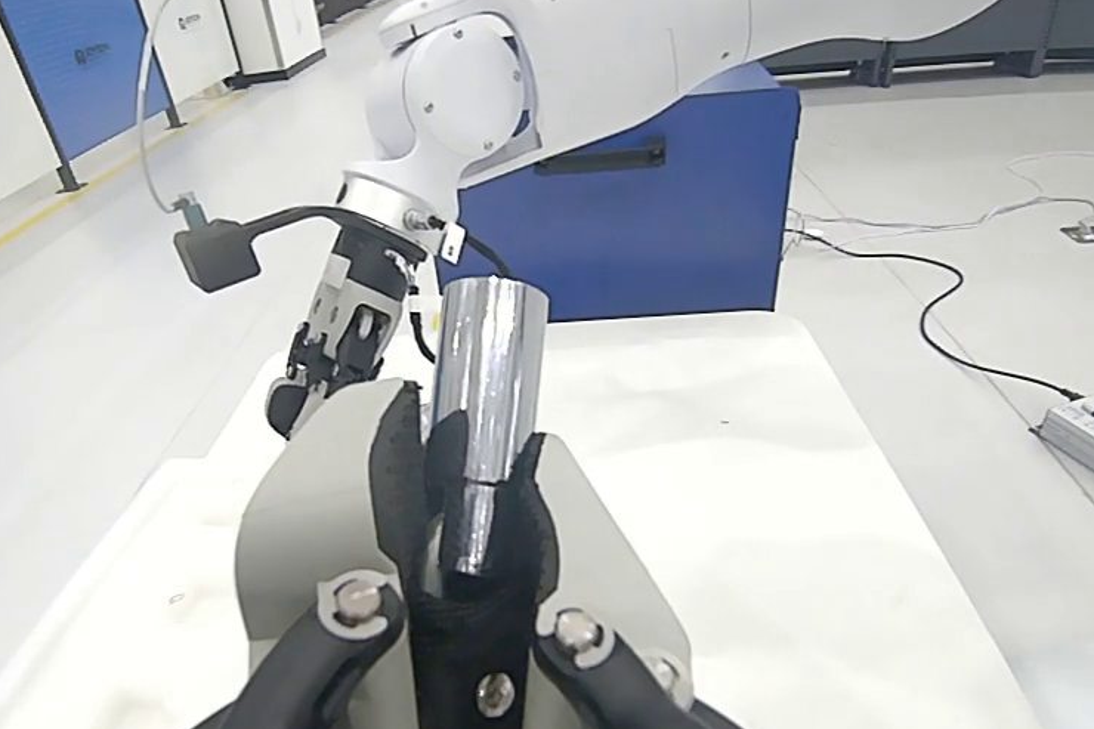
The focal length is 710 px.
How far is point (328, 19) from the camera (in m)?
6.972
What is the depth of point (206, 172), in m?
4.128
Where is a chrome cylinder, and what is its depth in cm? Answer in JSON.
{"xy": [493, 320], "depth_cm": 13.2}
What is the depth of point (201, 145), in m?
4.692
